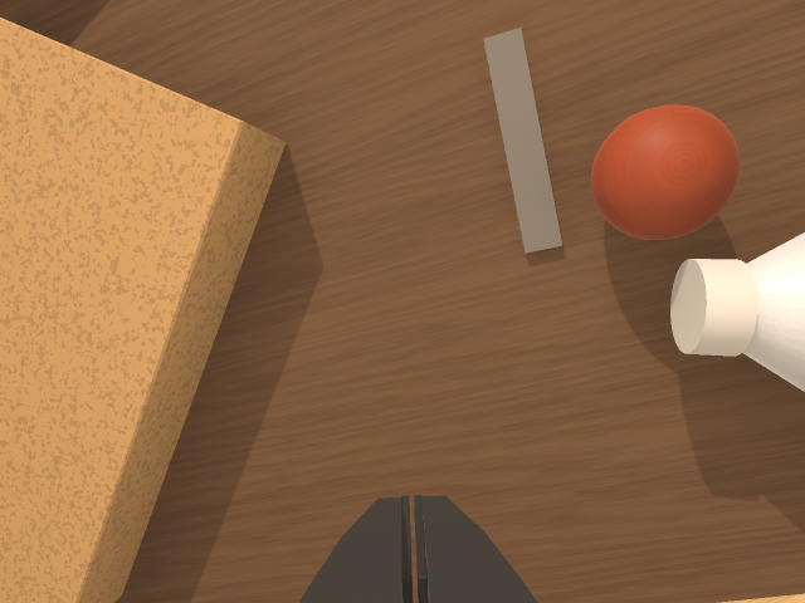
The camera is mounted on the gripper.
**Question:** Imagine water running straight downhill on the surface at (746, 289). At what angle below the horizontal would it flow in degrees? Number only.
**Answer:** 27

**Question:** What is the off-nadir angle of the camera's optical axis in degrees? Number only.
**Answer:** 13

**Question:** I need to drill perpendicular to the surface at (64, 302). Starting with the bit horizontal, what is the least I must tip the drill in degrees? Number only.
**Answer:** 90

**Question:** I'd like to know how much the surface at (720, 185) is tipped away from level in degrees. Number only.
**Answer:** 38

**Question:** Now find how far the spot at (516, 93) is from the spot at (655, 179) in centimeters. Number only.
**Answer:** 6.7

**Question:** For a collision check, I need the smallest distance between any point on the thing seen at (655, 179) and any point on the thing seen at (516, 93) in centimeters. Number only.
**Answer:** 1.6

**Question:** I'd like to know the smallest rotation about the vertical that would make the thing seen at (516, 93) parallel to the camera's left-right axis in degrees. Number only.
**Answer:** 78

